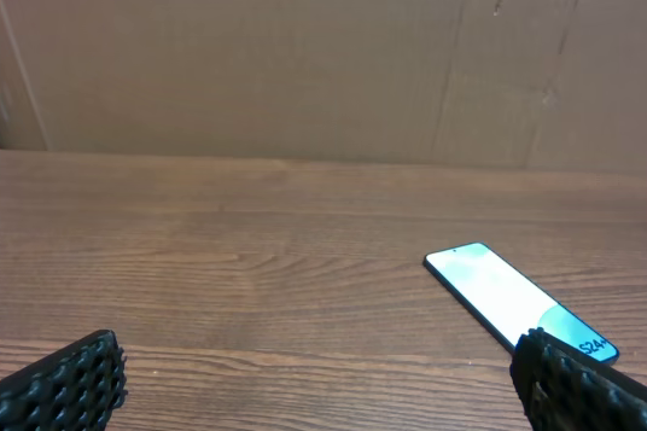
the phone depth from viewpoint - 33.5 centimetres
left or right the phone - Right
